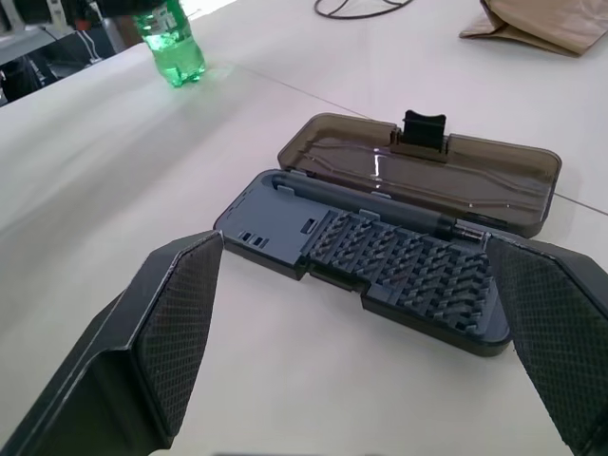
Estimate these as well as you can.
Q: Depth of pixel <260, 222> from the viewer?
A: 0.278 meters.
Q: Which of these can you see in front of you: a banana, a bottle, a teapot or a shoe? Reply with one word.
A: Bottle
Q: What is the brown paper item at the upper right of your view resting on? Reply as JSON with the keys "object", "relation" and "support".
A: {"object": "brown paper item", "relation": "on", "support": "white table"}
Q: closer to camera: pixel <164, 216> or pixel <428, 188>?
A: Pixel <428, 188>.
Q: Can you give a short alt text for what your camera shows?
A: An open screwdriver bit set lies on a white table between two dark gripper fingers.
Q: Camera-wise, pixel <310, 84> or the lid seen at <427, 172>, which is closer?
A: The lid seen at <427, 172>.
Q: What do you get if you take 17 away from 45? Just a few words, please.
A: It's 28
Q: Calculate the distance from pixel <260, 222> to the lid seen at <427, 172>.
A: 0.137 meters.
